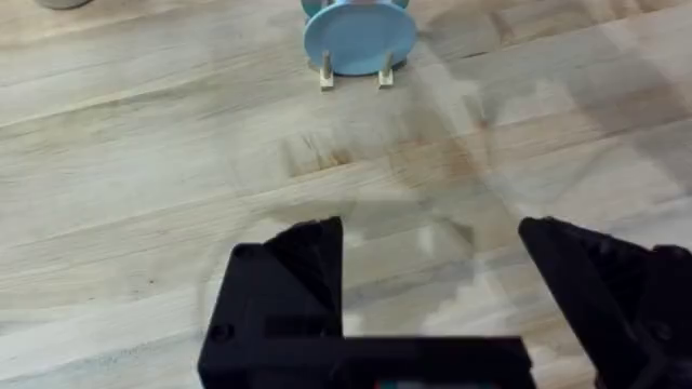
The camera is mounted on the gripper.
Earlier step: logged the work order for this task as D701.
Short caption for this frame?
Open black gripper above wooden tabletop

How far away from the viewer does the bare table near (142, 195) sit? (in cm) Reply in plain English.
It's roughly 44.7 centimetres from the lens.

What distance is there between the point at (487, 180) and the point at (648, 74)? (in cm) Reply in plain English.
I get 23.8 centimetres.

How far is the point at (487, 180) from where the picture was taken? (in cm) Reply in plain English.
Somewhere near 45.7 centimetres.

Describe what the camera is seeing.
A black gripper is open over a light wood-look surface, with a light blue round item held upright on a small stand near the top edge.

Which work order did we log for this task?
The work order logged was D701.

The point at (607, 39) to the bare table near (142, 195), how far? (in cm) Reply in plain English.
My estimate is 57.9 centimetres.

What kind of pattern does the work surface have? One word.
Woodgrain

